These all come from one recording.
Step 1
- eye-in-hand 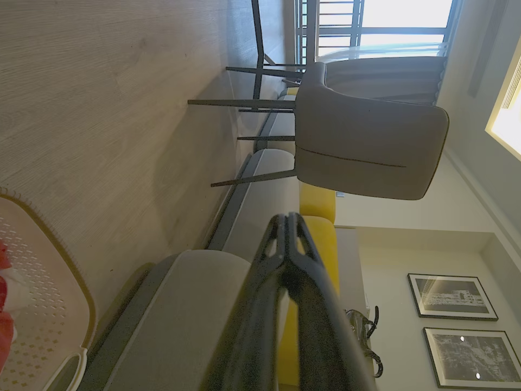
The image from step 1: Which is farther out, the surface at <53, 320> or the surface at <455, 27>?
the surface at <455, 27>
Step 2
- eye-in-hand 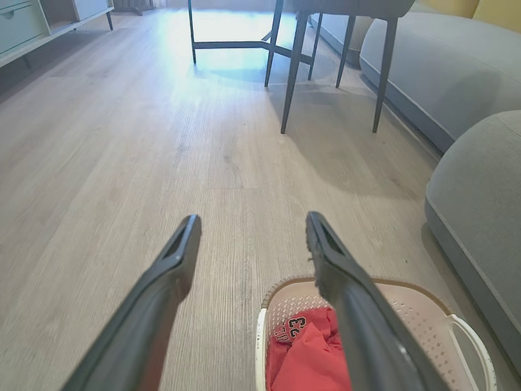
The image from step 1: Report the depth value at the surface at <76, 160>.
587 millimeters
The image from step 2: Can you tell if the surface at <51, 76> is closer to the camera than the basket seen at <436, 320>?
no
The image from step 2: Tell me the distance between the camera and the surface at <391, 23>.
877 millimeters
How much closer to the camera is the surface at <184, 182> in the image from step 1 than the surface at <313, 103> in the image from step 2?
238 millimeters
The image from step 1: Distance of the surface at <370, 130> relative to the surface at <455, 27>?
3246 millimeters
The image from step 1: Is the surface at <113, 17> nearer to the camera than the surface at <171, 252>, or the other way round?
the surface at <113, 17>
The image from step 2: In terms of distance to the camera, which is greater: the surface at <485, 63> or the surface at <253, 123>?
the surface at <253, 123>
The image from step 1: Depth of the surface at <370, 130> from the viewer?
896 millimeters
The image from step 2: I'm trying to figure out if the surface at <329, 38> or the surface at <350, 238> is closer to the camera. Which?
the surface at <350, 238>
